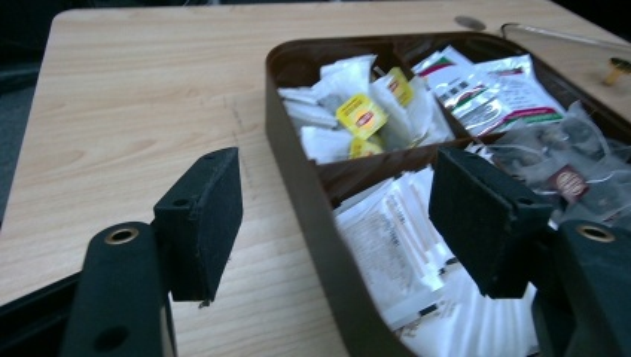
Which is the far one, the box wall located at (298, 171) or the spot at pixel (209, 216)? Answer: The box wall located at (298, 171)
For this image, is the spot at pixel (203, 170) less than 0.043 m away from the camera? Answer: No
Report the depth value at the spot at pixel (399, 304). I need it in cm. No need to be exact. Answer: 16 cm
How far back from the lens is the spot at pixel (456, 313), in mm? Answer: 155 mm
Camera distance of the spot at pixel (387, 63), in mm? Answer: 299 mm
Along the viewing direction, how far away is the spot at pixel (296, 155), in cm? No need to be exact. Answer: 19 cm
